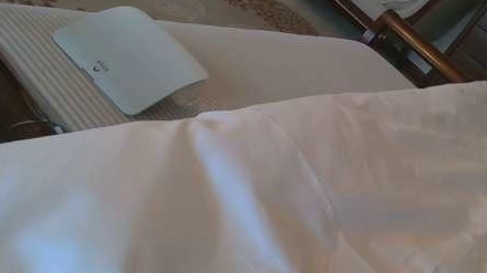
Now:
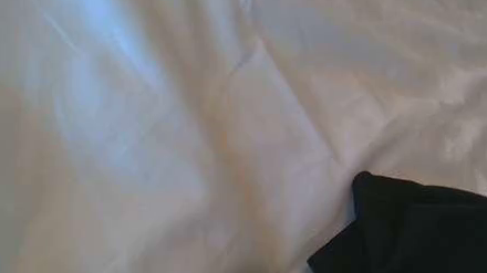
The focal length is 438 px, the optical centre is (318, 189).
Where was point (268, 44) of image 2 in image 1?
[346, 233]
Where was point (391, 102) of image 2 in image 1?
[435, 248]
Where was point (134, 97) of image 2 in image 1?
out of view
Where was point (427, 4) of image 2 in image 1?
[449, 151]
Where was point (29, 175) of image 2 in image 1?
out of view
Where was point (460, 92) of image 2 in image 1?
out of view
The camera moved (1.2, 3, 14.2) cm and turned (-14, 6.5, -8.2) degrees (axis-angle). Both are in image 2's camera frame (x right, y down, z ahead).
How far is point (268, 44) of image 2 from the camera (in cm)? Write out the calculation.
Same point in image 1: (346, 233)
Lens distortion: small
With the camera's turn undone = (346, 233) rotated by (14, -6.5, 8.2) degrees = (297, 126)
Disparity in y = 126 - 44 = 82 px
Pixels from centre = 126 - 189 = -63 px
Depth = (focal length × move down - pixels from centre × move ahead) / disparity = (438 × 3 - (-63) × 14.2) / 82 = (1314 - (-894.6)) / 82 = 2208.6 / 82 = 26.9 cm
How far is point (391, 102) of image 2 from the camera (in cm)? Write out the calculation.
Same point in image 1: (435, 248)
Lens distortion: small
With the camera's turn undone = (435, 248) rotated by (14, -6.5, 8.2) degrees = (381, 153)
Disparity in y = 153 - 102 = 51 px
Pixels from centre = 153 - 189 = -36 px
Depth = (focal length × move down - pixels from centre × move ahead) / disparity = (438 × 3 - (-36) × 14.2) / 51 = (1314 - (-511.2)) / 51 = 1825.2 / 51 = 35.8 cm
